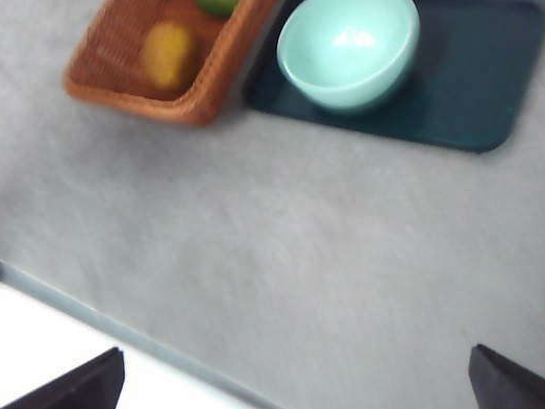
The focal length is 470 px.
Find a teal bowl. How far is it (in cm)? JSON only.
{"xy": [348, 46], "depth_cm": 46.1}
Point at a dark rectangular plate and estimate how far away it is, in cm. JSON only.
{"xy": [476, 83], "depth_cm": 41.4}
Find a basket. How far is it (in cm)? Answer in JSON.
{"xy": [113, 62], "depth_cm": 54.5}
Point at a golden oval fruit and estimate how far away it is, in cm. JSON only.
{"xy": [166, 53], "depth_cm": 47.5}
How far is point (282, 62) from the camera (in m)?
0.416
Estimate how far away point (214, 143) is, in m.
0.493
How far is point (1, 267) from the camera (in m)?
0.532
